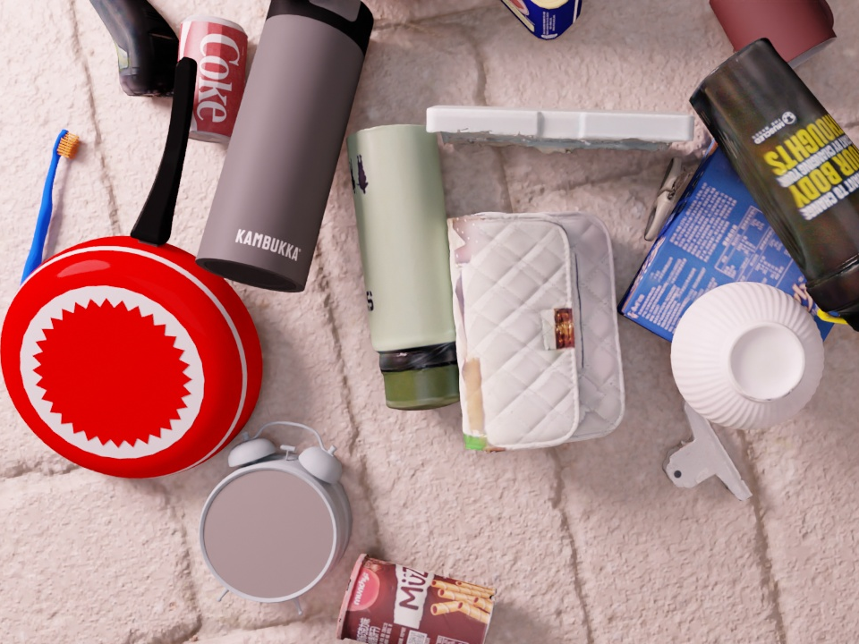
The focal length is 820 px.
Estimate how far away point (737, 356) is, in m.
0.593
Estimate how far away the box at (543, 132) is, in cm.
65.3
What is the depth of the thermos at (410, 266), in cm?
68.8
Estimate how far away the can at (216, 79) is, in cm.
69.4
